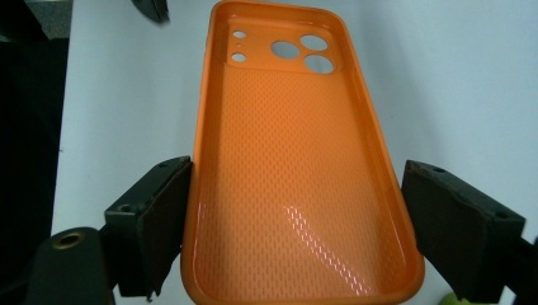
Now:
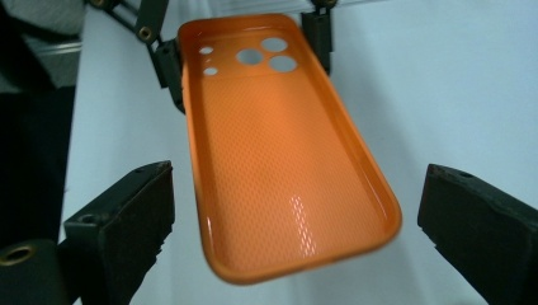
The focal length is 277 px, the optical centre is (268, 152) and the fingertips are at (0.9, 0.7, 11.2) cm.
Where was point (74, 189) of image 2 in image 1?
[68, 151]
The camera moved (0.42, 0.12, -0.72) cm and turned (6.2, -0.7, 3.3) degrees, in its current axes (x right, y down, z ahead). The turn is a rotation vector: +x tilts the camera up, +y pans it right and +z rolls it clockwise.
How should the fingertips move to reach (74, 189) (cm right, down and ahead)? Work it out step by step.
Match in image 1: (68, 151)
Lens distortion: small
Corrected for the turn = (68, 151) rotated by (-6.2, 0.7, -3.3) degrees = (73, 192)
Disparity in y = 192 - 189 = 3 px, too small to triangulate
Depth ≈ 21.2 cm
Right of the camera ≈ -15.1 cm
Down from the camera ≈ 2.9 cm
From the fingertips = (right, down, depth) - fingertips = (-15.1, 2.9, 21.2) - (0.9, 0.7, 11.2) = (-16.0, 2.2, 10.0) cm
Would closing now pinch that exact spot? no
